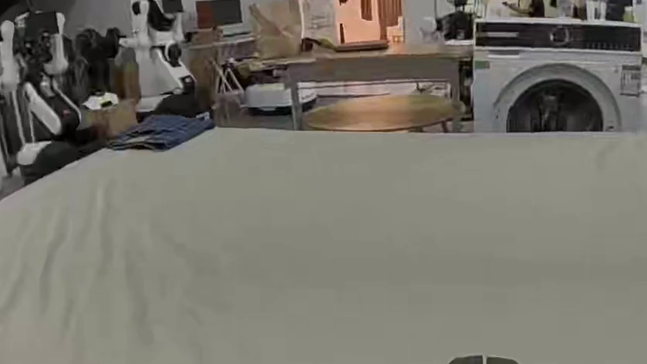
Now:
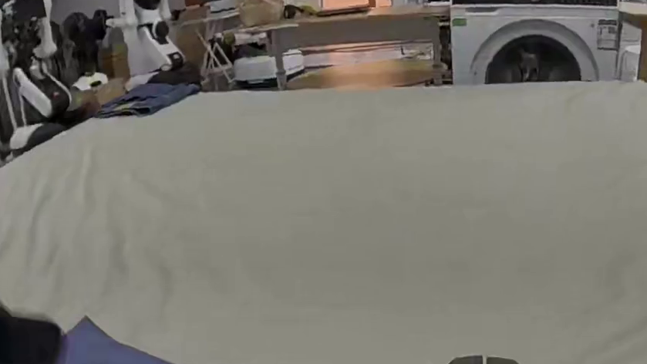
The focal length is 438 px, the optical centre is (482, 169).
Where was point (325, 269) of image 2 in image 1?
[374, 352]
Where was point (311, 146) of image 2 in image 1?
[340, 200]
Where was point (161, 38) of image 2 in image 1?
[173, 60]
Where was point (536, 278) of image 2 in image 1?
[595, 363]
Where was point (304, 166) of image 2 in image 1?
[336, 224]
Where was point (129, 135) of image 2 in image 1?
[144, 171]
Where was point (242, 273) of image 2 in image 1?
[284, 353]
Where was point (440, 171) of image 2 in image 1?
[481, 237]
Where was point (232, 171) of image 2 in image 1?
[259, 226]
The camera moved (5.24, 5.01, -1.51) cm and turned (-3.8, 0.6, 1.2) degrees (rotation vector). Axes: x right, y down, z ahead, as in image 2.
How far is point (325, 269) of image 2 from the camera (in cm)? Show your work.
Match in image 1: (374, 352)
Lens distortion: too large to triangulate
Depth ~ 40.7 cm
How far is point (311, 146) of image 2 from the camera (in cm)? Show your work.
Match in image 1: (340, 200)
Lens distortion: too large to triangulate
Depth ~ 72.8 cm
